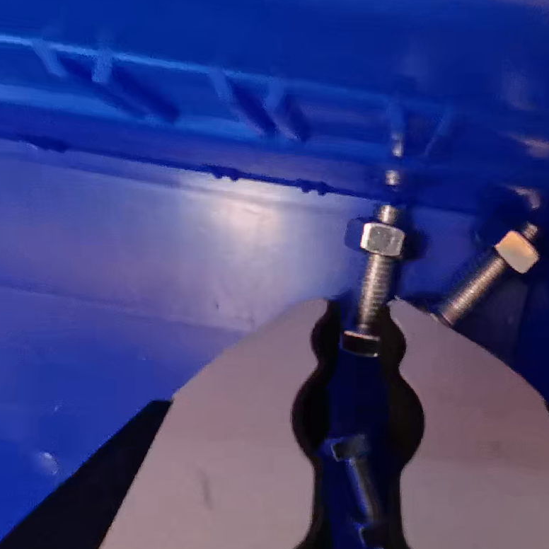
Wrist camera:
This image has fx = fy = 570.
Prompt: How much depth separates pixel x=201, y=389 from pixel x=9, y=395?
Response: About 3.1 inches.

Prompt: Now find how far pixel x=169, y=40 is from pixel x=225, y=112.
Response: About 1.1 inches.

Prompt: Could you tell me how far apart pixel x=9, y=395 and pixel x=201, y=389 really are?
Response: About 4.0 inches.

